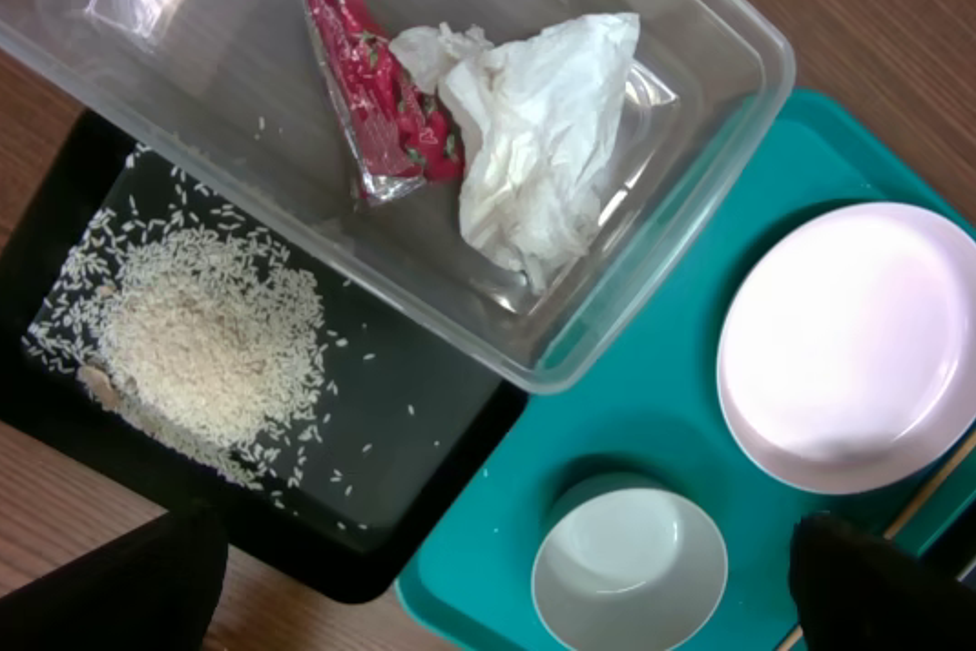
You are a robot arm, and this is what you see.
**Along the approach axis only, how far from the fingertips to the black tray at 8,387?**
0.22 metres

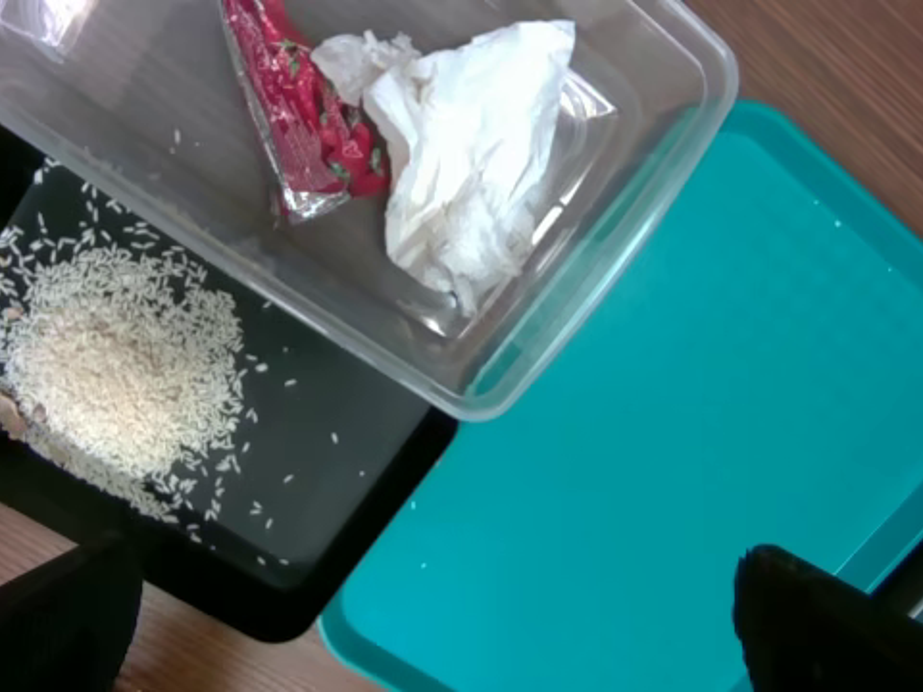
**Along the approach axis only, how far from the fingertips to the black tray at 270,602?**
0.21 metres

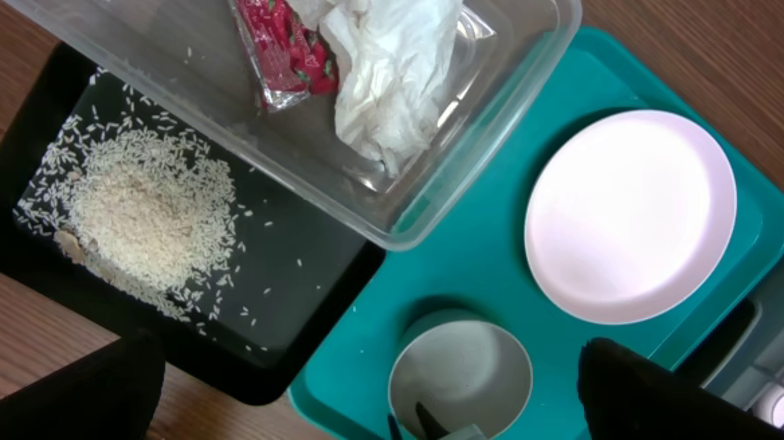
**Along the approach axis only, how far from the fingertips to the plate at 632,199?**
0.27 metres

